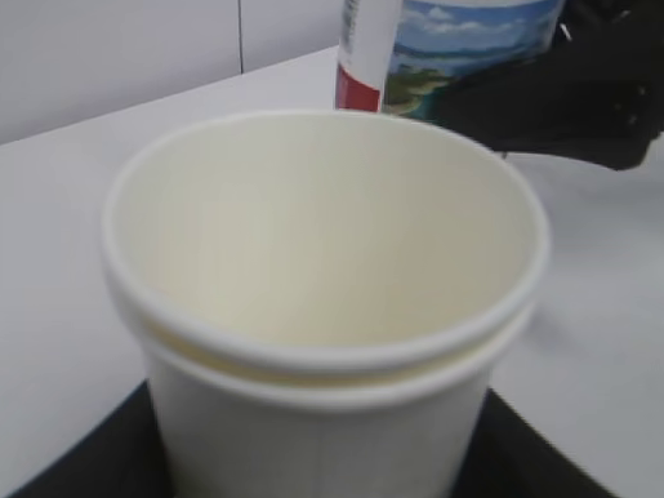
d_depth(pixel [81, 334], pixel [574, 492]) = 0.172 m
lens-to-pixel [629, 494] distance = 0.211 m
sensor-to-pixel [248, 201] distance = 0.117 m
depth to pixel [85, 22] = 0.423 m
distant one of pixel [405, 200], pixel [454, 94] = pixel [454, 94]
